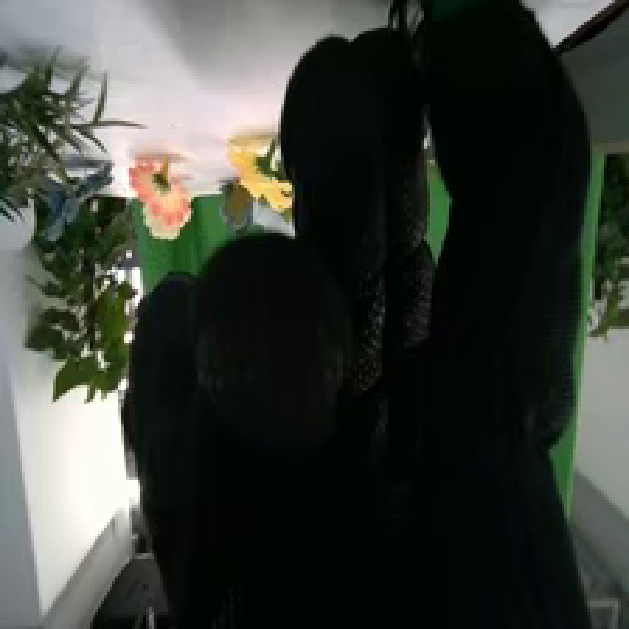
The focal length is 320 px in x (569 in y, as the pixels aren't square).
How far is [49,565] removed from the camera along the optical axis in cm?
250.1

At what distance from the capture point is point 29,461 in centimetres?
237.3

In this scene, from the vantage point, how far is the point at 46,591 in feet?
8.126

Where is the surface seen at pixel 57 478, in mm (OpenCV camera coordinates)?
(-2147, 774, 2595)

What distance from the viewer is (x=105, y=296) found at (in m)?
2.622

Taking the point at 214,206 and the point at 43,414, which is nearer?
the point at 214,206

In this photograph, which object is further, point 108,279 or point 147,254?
point 108,279

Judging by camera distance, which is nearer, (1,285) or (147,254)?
(147,254)

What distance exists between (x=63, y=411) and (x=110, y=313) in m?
0.617

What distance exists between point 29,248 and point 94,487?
4.354ft

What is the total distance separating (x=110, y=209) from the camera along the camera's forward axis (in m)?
2.555

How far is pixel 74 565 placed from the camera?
2737 mm

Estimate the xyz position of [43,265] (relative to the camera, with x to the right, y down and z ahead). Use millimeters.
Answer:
(-2176, -209, 2494)

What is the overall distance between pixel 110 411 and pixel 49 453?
658 millimetres

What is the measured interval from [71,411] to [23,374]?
446 millimetres

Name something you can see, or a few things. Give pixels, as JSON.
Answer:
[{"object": "yellow bloom", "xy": [259, 172]}, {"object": "pink bloom", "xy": [161, 197]}]

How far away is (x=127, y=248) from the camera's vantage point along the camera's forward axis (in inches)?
103.18

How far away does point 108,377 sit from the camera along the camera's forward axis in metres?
2.679
